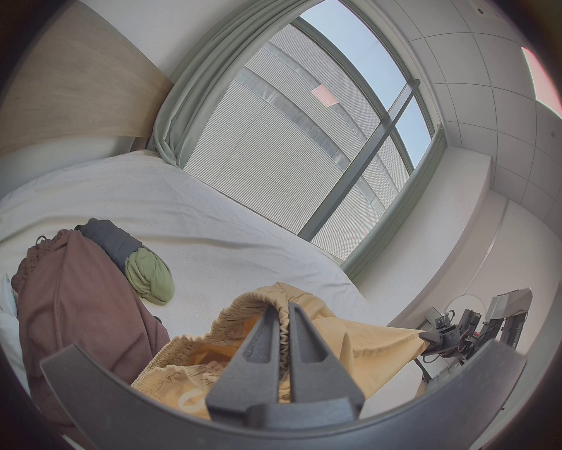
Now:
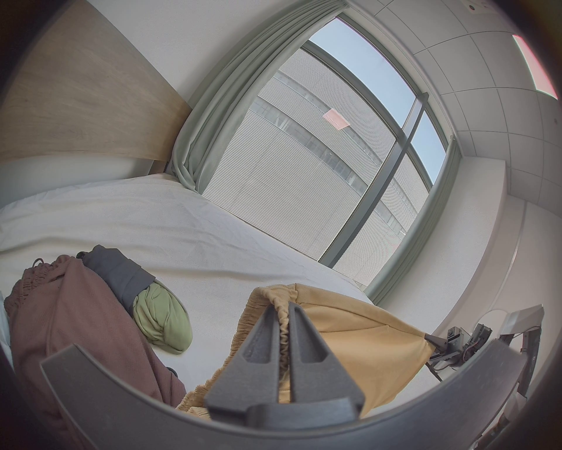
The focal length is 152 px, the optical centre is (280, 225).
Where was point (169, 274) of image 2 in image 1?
[154, 240]
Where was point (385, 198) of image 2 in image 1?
[369, 177]
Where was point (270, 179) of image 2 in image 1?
[251, 153]
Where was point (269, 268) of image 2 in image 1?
[246, 238]
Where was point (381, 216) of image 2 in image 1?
[364, 194]
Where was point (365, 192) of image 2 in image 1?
[346, 168]
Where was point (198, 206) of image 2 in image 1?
[179, 181]
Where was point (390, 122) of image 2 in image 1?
[376, 104]
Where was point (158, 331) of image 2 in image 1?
[146, 286]
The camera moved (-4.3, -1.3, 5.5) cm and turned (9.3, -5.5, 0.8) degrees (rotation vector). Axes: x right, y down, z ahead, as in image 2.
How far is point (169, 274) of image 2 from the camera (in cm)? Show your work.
Same point in image 1: (154, 240)
Lens distortion: too large to triangulate
Depth by eye ~ 31.2 cm
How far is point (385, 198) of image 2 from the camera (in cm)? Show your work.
Same point in image 1: (369, 177)
Lens distortion: too large to triangulate
Depth by eye ~ 136.3 cm
